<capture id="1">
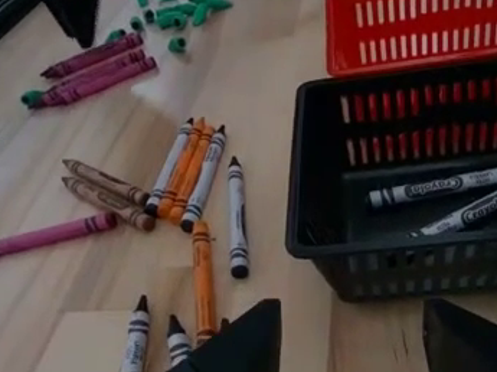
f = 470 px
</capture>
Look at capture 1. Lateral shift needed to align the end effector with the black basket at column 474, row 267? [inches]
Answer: 1.9 in right.
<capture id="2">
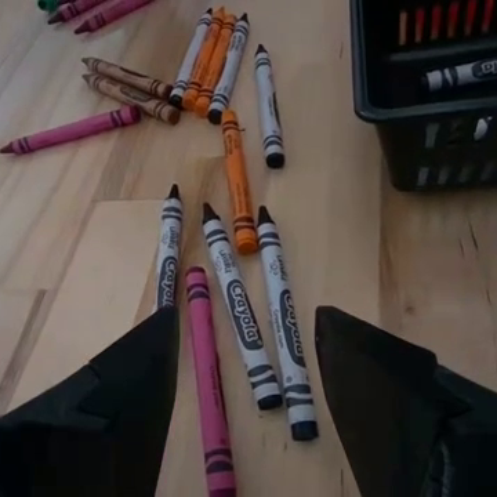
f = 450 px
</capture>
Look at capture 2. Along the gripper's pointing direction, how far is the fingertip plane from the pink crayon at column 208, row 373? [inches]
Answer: Around 1.4 in.
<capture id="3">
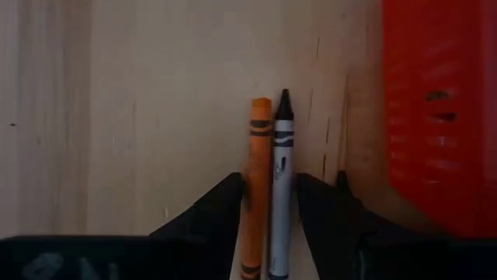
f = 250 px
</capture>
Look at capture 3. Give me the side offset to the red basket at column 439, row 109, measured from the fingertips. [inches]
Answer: 1.9 in right.
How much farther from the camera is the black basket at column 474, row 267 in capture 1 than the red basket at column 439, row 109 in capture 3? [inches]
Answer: 3.9 in.
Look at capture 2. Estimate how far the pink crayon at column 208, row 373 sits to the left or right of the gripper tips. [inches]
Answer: 0.5 in left.
